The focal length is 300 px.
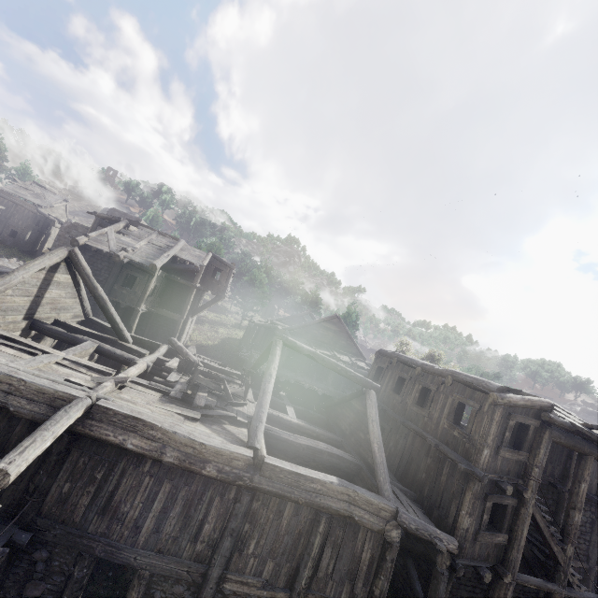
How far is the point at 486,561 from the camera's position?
10.1 metres

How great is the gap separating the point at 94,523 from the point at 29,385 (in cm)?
380

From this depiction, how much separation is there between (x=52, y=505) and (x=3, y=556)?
1.05 meters

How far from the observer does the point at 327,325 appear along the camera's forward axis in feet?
92.6

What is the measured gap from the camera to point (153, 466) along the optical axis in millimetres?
7824

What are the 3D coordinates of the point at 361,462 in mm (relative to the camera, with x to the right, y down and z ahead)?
(2374, 6228, 11422)

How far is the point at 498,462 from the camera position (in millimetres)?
10391

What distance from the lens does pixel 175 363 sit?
13.1m

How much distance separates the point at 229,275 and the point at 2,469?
71.3 ft

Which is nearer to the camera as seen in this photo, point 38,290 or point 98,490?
point 98,490

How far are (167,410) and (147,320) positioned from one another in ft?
58.8

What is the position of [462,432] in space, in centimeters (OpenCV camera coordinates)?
(609, 494, 1110)

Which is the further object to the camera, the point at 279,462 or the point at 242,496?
the point at 279,462

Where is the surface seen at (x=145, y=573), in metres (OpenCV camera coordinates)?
(-3.86, 6.89, 7.52)

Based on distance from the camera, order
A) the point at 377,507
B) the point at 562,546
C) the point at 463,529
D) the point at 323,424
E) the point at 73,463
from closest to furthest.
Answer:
the point at 73,463 → the point at 377,507 → the point at 463,529 → the point at 562,546 → the point at 323,424

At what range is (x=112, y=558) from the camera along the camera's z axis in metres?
7.43

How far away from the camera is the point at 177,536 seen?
25.6 feet

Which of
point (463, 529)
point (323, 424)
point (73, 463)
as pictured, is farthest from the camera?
point (323, 424)

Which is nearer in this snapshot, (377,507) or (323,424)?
(377,507)

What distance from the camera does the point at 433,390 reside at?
43.8ft

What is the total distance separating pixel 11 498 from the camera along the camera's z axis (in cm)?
711

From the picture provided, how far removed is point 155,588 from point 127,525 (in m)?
1.76

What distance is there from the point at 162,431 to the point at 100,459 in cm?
154
